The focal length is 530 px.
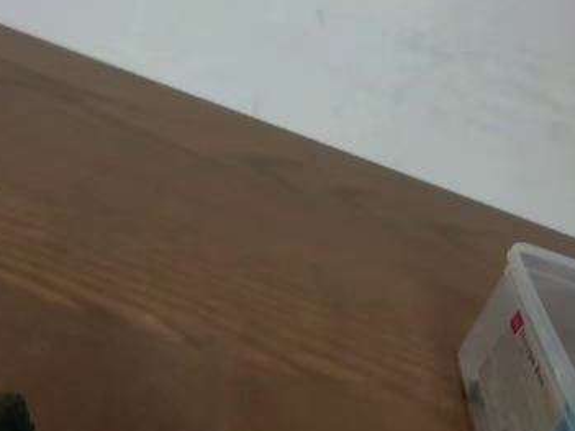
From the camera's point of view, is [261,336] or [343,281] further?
[343,281]

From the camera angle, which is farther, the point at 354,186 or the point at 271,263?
the point at 354,186

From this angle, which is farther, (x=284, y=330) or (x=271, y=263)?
(x=271, y=263)

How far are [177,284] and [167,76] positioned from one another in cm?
31.8

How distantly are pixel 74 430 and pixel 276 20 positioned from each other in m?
0.43

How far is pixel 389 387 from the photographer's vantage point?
1.124 ft

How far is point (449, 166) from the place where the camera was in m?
0.61

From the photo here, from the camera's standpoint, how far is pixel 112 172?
0.44m

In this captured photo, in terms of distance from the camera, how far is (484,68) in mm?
548

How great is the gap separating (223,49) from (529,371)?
44.3 centimetres

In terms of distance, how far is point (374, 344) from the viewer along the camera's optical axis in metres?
0.37

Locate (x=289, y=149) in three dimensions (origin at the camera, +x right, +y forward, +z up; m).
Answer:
(0.003, 0.585, 0.071)

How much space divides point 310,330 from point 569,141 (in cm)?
40.7

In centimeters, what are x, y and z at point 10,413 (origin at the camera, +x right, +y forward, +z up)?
(-4.3, 8.5, -3.1)

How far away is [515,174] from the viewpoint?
0.61 meters

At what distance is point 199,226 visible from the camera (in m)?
0.42

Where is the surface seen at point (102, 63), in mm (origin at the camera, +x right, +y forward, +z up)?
(-202, 607, 168)

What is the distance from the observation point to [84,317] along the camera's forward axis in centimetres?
31.4

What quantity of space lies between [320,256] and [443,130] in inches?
9.82

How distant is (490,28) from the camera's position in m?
0.53

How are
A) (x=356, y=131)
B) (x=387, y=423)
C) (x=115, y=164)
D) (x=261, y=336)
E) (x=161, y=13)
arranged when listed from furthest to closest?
(x=356, y=131) > (x=161, y=13) > (x=115, y=164) > (x=261, y=336) > (x=387, y=423)

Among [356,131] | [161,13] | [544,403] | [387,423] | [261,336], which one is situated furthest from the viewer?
[356,131]

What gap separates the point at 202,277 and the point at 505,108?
0.39 meters
